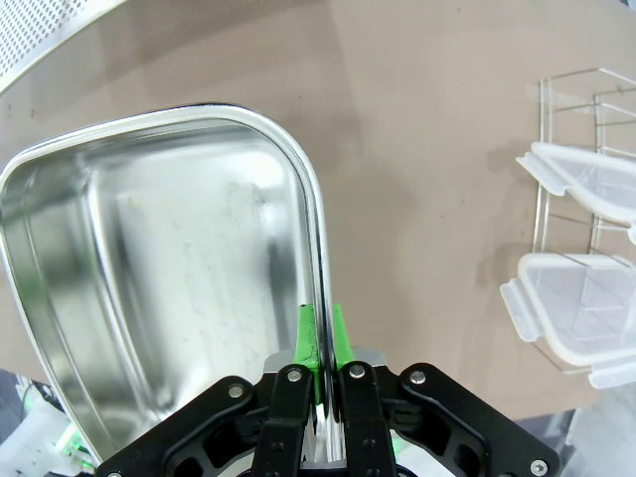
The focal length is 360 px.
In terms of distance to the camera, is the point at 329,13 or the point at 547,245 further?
the point at 547,245

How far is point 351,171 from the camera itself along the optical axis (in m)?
0.350

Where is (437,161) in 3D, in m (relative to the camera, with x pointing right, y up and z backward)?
(0.120, 0.086, -0.345)

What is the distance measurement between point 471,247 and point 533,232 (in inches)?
3.15

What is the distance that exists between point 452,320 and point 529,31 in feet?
1.129

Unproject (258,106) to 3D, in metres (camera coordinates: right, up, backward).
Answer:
(-0.058, 0.138, -0.336)

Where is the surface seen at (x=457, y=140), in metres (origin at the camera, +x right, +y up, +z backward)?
(0.142, 0.108, -0.339)

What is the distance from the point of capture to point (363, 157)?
34.6cm

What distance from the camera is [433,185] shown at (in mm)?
350

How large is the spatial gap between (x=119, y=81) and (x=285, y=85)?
0.625 feet

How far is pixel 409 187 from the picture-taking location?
0.352m

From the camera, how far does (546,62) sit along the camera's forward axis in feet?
1.022

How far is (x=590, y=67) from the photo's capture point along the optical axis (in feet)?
1.008

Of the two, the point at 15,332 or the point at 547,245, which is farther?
the point at 15,332

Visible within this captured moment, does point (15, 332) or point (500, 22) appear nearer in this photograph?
point (500, 22)

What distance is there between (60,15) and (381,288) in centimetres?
53.1

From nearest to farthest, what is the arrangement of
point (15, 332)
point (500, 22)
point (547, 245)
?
point (500, 22) < point (547, 245) < point (15, 332)

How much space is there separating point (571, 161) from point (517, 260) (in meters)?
0.128

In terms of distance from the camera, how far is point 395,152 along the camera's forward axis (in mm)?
344

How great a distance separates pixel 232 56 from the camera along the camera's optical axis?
1.066ft

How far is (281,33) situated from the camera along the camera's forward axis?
318mm

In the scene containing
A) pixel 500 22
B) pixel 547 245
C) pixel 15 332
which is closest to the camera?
pixel 500 22

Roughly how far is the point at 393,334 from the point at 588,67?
40.5 cm
